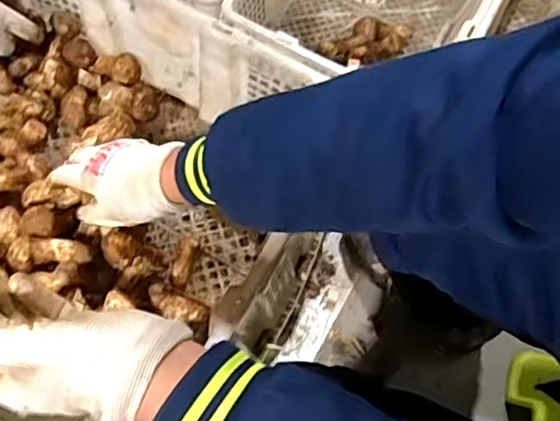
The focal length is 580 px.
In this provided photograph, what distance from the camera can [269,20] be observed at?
102.8 centimetres

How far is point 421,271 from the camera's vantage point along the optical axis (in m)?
0.505

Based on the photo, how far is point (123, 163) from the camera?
1.714 feet

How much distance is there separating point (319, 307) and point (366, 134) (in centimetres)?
56.6

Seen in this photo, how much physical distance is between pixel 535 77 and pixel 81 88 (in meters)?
0.519

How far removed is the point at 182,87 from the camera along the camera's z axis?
2.285 ft

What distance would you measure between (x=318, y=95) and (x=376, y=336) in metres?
0.560

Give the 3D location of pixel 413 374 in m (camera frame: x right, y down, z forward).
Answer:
(0.190, 0.236, 0.864)

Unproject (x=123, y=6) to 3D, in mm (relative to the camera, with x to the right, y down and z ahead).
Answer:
(-171, -221, 611)

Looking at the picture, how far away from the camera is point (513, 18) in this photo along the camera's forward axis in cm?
107.2

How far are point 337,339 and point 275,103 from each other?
1.739 feet

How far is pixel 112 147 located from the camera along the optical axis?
532 mm

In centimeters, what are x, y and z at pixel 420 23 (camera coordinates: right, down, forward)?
(25.3, -34.1, 106.6)

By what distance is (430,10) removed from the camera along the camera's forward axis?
1080mm

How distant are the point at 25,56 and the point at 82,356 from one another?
1.598 ft

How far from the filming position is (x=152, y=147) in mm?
544

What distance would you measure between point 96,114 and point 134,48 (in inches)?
3.63

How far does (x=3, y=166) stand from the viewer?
64.9 cm
